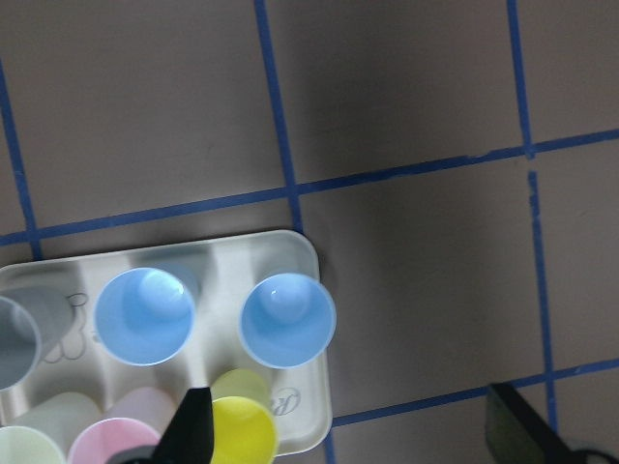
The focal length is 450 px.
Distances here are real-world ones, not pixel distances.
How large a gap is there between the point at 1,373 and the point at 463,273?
0.42 meters

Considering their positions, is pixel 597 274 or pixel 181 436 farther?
pixel 597 274

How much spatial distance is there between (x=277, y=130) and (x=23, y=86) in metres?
0.23

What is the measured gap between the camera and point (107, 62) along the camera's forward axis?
401mm

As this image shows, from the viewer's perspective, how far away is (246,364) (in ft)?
1.44

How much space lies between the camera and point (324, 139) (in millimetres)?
426

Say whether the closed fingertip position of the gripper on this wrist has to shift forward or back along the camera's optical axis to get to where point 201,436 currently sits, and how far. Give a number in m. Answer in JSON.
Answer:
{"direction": "back", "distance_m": 0.029}

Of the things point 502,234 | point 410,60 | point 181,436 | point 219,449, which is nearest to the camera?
point 181,436

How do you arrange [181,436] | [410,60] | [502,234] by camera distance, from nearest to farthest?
[181,436]
[410,60]
[502,234]

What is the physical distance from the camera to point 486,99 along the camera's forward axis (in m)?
0.44

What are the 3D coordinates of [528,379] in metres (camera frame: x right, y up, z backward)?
(0.228, -0.154, -0.472)

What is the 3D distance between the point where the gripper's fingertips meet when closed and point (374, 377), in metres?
0.31

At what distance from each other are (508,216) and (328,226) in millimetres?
183

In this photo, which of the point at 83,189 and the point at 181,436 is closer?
the point at 181,436

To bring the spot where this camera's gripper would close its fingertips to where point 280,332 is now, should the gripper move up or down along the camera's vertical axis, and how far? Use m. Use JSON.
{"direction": "down", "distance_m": 0.032}

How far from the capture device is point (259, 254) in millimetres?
428

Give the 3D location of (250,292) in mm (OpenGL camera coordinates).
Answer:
(-48, -46, -349)

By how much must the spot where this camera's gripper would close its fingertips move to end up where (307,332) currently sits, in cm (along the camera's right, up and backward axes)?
(-1.7, -2.8, -23.0)

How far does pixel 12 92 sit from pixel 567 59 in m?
0.52

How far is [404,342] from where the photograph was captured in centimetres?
45.6

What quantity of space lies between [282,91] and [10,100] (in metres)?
0.24

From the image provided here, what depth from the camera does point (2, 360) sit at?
381 mm

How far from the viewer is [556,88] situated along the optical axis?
0.44 m

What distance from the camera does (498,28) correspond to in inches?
16.95

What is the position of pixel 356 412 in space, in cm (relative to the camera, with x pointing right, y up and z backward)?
(4.5, -18.3, -45.9)

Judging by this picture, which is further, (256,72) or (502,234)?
(502,234)

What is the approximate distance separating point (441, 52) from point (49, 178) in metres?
0.38
